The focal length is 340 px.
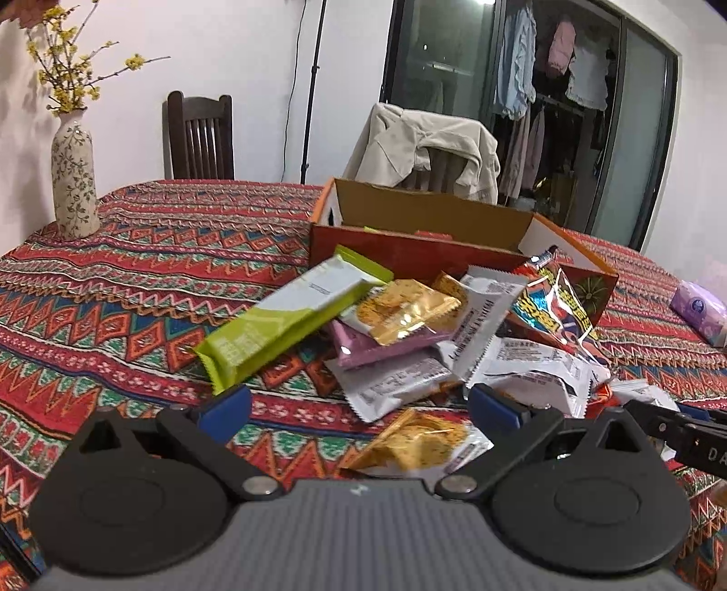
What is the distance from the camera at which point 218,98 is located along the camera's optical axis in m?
0.957

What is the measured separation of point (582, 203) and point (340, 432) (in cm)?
399.2

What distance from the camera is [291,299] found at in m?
0.232

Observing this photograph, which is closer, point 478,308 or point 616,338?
point 478,308

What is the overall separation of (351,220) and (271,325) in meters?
0.314

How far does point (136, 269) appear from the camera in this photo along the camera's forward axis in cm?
31.6

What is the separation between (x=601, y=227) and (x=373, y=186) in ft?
8.452

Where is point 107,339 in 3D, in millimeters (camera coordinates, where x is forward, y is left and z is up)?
(209, 196, -29)

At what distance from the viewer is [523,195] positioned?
11.143 ft

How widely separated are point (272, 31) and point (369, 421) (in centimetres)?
172.6

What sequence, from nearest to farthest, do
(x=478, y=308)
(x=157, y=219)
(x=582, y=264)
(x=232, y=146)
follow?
1. (x=478, y=308)
2. (x=582, y=264)
3. (x=157, y=219)
4. (x=232, y=146)

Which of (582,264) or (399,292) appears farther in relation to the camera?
(582,264)

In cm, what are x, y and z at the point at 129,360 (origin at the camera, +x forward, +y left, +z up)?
(20.2, 16.6, -4.2)

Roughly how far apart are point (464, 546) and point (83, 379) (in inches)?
9.57

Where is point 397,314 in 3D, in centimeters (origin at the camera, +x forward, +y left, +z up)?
(20.9, -2.3, -0.8)

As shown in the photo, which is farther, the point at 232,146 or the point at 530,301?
the point at 232,146

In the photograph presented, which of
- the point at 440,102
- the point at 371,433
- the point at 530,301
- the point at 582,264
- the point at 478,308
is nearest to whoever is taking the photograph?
the point at 371,433

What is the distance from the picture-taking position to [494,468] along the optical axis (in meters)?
0.064

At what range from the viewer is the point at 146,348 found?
8.50 inches

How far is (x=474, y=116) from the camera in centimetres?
182.3

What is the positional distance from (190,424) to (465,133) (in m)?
1.307

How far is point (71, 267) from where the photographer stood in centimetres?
29.3

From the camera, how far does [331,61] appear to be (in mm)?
1508
